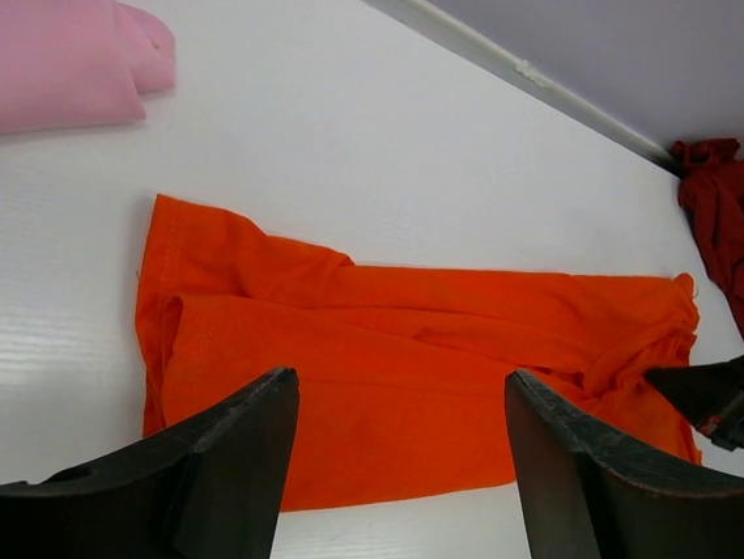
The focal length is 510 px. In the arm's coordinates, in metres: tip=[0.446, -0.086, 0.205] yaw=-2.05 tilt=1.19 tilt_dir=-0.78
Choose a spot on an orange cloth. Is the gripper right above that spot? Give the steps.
Orange cloth: at (402, 355)
Going straight down, the gripper lands at: (224, 398)
Error right in the picture ~ 0.122 m
Error up in the picture ~ 0.032 m
Picture right, in the arm's axes = (cos(yaw), sin(yaw)) = (cos(-2.05), sin(-2.05)) = (-0.461, -0.887)
Picture up, in the arm's axes = (-sin(yaw), cos(yaw)) = (0.887, -0.461)
Move = error right * picture right + error up * picture up = 0.122 * (-0.461, -0.887) + 0.032 * (0.887, -0.461) = (-0.028, -0.123) m
Target = tip + move = (0.446, -0.086) + (-0.028, -0.123) = (0.418, -0.209) m
Distance to move = sqrt((-0.028)**2 + (-0.123)**2) = 0.126 m
Lined up (within 0.02 m)? 0.126 >= 0.02, so no
